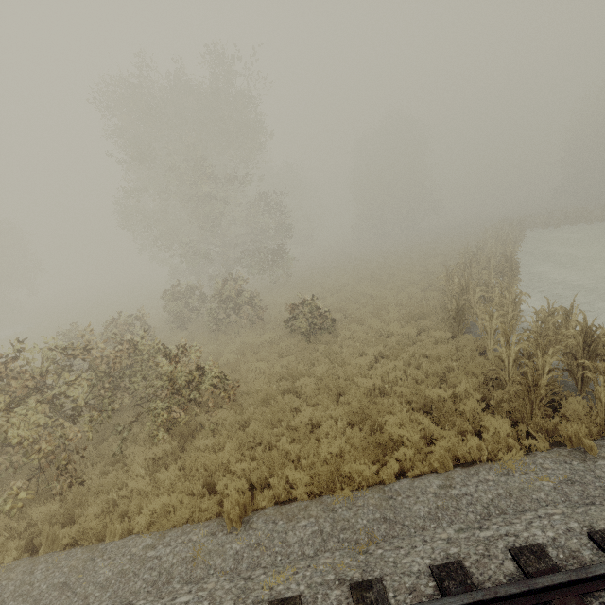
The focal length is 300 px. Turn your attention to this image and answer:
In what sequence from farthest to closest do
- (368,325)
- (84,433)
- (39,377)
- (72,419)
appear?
(368,325), (84,433), (72,419), (39,377)

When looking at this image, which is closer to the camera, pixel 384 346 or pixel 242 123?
pixel 384 346

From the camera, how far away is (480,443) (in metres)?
5.99

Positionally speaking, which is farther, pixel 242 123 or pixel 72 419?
pixel 242 123

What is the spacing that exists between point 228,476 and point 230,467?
358 mm

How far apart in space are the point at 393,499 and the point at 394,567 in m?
1.14

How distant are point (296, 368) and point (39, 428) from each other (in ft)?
22.6

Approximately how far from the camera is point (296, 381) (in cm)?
987

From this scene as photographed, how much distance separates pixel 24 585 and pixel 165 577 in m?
2.36

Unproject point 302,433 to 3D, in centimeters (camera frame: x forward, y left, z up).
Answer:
(720, -1, -312)

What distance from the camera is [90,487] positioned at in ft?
22.6

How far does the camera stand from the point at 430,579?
3740mm

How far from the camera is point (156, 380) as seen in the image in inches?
325

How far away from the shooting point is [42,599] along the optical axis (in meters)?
4.46

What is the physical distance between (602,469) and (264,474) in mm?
5925

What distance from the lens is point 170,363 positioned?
26.6ft

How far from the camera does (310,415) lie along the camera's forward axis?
8.03 metres

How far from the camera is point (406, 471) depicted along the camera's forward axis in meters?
5.84

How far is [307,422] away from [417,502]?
10.5ft

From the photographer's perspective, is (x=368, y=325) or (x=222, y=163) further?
(x=222, y=163)

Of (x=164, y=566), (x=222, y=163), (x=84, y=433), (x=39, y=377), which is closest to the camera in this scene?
(x=164, y=566)
